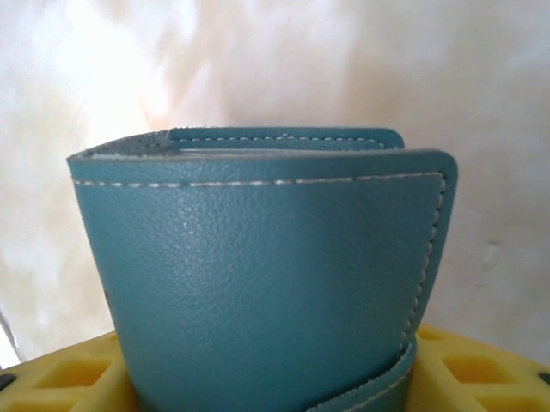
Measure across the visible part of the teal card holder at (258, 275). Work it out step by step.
Physical size: about 6.2 cm
Edge pixels: (98, 269), (437, 269)
Apparent size = 437 - 98 = 339 px
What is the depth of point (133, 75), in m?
0.116
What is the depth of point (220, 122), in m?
0.121
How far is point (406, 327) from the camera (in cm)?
6.7
